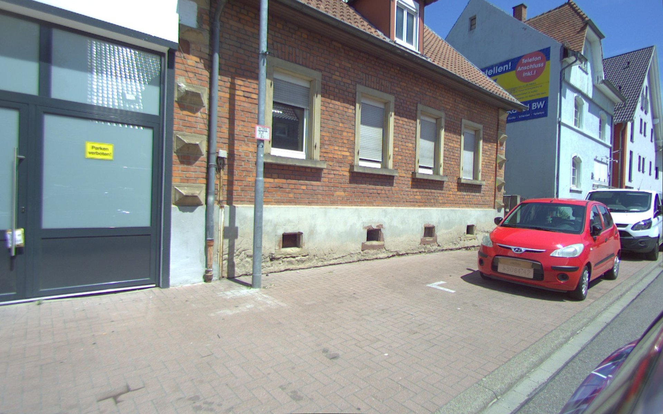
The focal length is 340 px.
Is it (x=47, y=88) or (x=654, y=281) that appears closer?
(x=47, y=88)

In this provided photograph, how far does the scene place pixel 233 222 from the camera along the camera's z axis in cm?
560

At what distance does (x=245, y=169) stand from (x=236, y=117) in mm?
841

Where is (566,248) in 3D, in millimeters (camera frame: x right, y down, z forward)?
(3754, 688, 5370)

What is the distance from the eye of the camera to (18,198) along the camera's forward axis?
13.1 ft

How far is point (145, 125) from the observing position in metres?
4.80

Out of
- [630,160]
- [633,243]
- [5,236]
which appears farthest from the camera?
[630,160]

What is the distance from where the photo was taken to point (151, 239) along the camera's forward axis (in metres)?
4.89

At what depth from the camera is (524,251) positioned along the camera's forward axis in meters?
5.46

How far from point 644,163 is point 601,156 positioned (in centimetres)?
1372

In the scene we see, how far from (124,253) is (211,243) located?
1154 millimetres

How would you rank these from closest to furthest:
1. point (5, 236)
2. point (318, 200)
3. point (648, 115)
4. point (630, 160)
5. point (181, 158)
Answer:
point (5, 236)
point (181, 158)
point (318, 200)
point (630, 160)
point (648, 115)

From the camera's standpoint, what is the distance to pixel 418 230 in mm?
8640

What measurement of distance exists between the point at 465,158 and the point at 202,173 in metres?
8.04

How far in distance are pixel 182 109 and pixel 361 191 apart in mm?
3895

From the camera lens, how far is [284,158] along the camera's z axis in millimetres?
6091

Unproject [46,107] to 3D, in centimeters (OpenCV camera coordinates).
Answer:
(-339, -111, 413)

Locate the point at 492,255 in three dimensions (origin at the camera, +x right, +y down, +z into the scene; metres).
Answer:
(2.81, 0.86, 5.81)

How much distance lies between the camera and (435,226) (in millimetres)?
9096

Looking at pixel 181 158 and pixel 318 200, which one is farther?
pixel 318 200

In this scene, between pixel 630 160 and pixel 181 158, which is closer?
pixel 181 158

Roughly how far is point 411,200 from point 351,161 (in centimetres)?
222

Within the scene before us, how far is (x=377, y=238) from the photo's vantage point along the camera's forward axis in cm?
787
